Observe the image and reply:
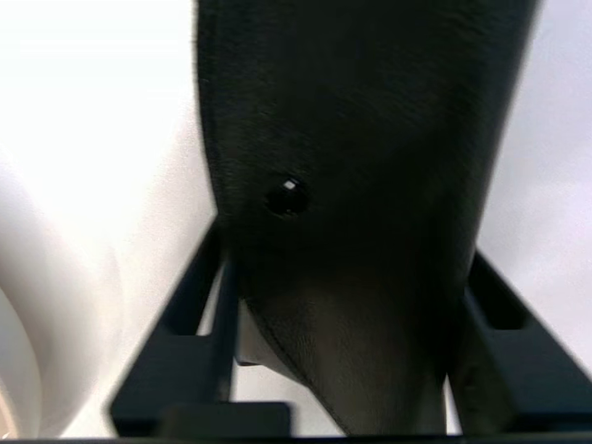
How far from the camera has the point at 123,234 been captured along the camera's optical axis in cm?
12.9

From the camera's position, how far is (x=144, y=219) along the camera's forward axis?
0.127 meters

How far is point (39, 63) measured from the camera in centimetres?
10.5

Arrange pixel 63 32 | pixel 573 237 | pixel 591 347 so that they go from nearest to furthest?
pixel 63 32 → pixel 573 237 → pixel 591 347

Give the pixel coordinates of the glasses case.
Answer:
(357, 153)

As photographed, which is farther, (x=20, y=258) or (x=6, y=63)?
(x=20, y=258)

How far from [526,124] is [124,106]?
11.4 centimetres

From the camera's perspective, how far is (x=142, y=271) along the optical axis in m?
0.136

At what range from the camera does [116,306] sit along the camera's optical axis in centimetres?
14.3

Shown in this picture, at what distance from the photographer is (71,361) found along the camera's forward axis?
15.6cm

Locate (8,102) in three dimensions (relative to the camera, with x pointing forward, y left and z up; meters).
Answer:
(0.110, 0.079, 0.033)

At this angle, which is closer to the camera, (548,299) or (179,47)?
(179,47)

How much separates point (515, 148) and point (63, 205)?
13.9 cm

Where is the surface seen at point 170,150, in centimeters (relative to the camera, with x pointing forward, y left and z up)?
(11.6, 3.6, 2.1)

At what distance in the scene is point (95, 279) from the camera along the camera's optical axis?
138 mm

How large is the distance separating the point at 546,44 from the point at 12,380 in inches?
7.17

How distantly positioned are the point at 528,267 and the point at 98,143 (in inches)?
5.68

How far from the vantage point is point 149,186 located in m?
0.122
